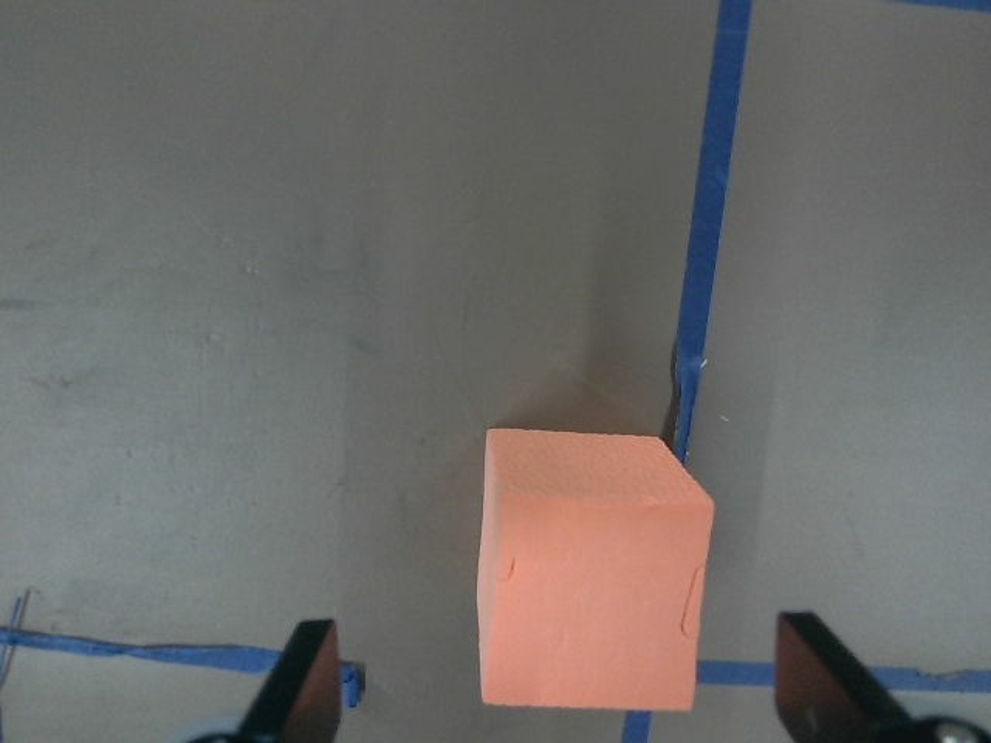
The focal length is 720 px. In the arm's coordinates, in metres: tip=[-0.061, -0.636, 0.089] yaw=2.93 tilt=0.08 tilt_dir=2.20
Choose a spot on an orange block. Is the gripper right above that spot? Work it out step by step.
Orange block: pixel (596, 522)
Spot straight below the gripper: (537, 572)
Error right in the image ~ 0.016 m
Error up in the image ~ 0.013 m
Image right, in the arm's axes = (cos(yaw), sin(yaw)) = (cos(2.93), sin(2.93)) = (-0.978, 0.210)
Image up, in the arm's axes = (-sin(yaw), cos(yaw)) = (-0.210, -0.978)
Move = error right * image right + error up * image up = 0.016 * (-0.978, 0.210) + 0.013 * (-0.210, -0.978) = (-0.018, -0.009) m
Goal = tip + move = (-0.061, -0.636) + (-0.018, -0.009) = (-0.079, -0.645) m
Length of the move = sqrt((-0.018)**2 + (-0.009)**2) = 0.02012 m
Lined up (within 0.02 m)? 0.02012 >= 0.02, so no
